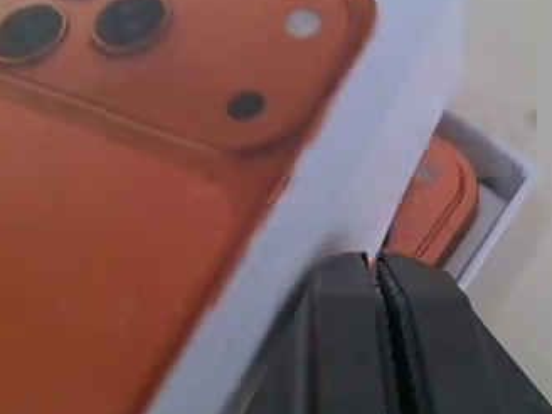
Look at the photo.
(1) At what distance from the camera does the spot at (391, 145) appear in inches? Answer in a sentence.
Solution: It's about 4.2 in away.
(2) Answer this for the image: the white box seen at (502, 191) closer to the camera than the spot at (261, 263)? Write 1 for yes and 0 for no.
Solution: 0
(3) is the phone seen at (441, 201) more distant from the lens than the spot at (12, 54)
Write 1 for yes and 0 for no.
Solution: 1
(4) From where the camera stands, is the spot at (433, 290) or the spot at (310, 84) closer? Tell me briefly.
Solution: The spot at (433, 290), by the look of it.
